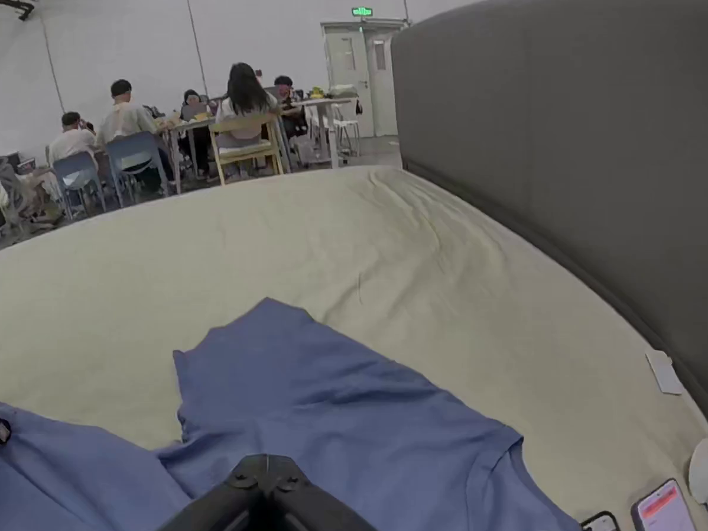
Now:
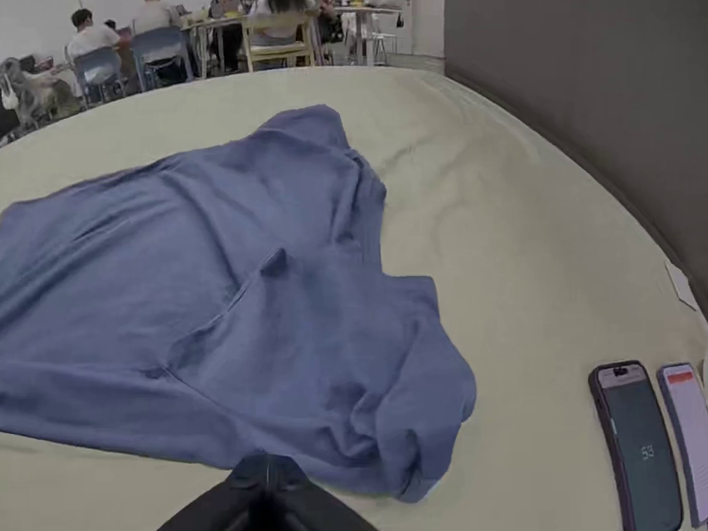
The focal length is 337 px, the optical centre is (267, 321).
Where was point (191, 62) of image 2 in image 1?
[165, 166]
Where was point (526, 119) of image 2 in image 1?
[486, 209]
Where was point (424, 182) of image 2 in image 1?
[370, 332]
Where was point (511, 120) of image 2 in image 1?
[470, 215]
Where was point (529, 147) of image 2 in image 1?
[489, 248]
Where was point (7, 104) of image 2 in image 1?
out of view
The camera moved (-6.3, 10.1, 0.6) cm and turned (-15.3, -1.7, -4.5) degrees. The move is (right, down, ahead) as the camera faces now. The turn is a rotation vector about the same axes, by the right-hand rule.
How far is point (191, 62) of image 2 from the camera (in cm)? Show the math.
Match in image 1: (165, 166)
Lens distortion: too large to triangulate
Depth ≈ 249.1 cm
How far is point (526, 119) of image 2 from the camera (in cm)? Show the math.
Match in image 1: (486, 209)
Lens distortion: too large to triangulate
Depth ≈ 56.4 cm
